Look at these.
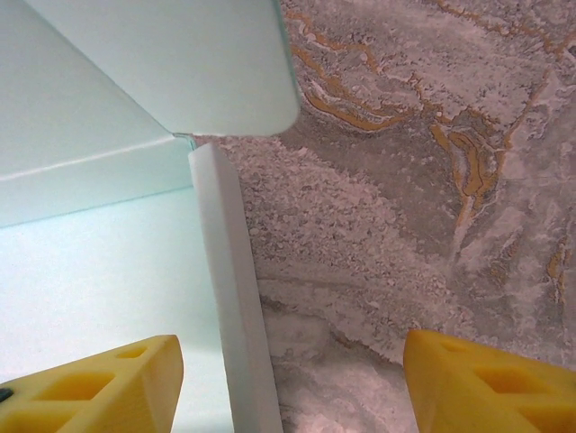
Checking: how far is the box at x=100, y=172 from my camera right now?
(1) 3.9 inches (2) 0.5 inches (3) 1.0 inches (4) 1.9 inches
1

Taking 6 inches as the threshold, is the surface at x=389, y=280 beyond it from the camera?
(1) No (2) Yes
1

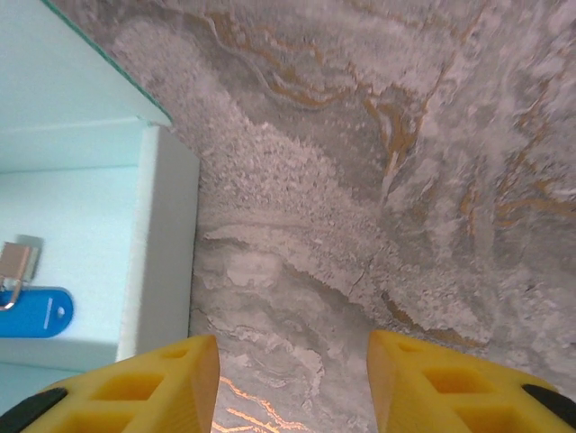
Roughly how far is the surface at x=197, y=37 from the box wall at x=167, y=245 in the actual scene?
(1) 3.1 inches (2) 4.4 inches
2

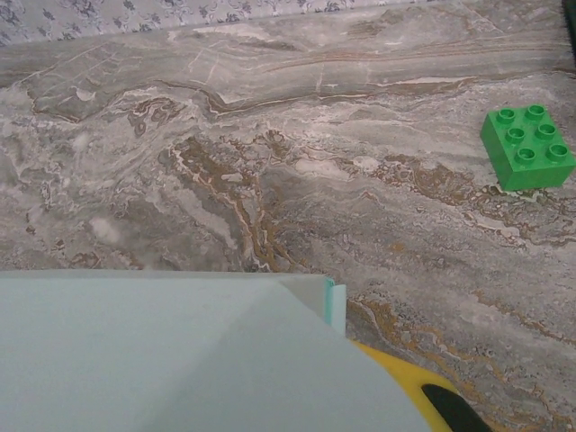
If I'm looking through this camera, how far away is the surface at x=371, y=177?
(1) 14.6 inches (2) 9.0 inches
2

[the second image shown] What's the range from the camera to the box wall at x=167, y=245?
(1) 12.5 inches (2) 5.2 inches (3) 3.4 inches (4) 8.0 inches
2

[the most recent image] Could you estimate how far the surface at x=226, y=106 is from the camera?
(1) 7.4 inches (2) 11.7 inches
2

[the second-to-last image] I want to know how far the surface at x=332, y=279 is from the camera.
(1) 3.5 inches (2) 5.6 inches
2

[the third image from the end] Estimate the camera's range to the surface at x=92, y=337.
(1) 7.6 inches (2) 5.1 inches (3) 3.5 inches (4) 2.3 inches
2

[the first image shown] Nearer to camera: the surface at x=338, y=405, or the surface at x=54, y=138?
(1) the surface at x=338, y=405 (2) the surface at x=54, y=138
2

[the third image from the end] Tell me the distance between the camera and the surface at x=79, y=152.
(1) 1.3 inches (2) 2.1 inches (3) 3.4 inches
3

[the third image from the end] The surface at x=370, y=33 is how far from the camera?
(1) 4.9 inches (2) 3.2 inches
1

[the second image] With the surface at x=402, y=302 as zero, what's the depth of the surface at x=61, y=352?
1.2 inches

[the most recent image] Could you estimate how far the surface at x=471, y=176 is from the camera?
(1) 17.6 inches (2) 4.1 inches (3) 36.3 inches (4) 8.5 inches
4

